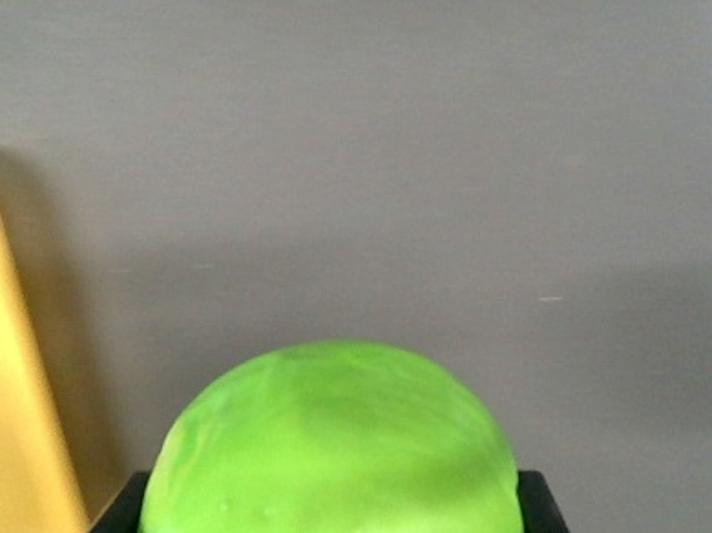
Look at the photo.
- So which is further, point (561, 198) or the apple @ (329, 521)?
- Point (561, 198) lies farther out.
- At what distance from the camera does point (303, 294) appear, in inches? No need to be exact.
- The depth is 13 in.
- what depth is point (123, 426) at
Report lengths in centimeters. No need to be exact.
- 37 cm from the camera.
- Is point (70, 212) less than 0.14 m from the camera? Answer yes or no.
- no
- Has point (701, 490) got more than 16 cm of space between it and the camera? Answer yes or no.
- yes
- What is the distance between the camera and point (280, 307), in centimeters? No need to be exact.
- Around 34 cm.
